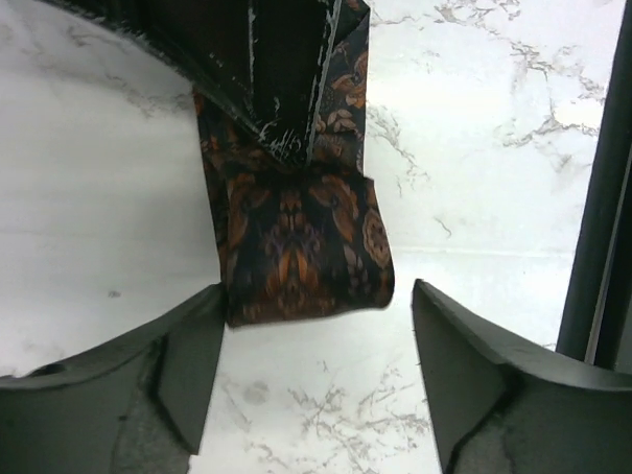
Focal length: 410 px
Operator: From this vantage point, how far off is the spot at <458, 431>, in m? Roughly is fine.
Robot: 0.10 m
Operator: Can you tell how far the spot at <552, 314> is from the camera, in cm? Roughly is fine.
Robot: 23 cm
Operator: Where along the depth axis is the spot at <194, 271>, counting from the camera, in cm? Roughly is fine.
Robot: 19 cm
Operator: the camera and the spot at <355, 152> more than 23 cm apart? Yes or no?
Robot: no
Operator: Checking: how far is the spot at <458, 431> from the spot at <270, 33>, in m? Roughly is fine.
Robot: 0.12 m
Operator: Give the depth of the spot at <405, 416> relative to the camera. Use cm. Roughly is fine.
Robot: 23 cm
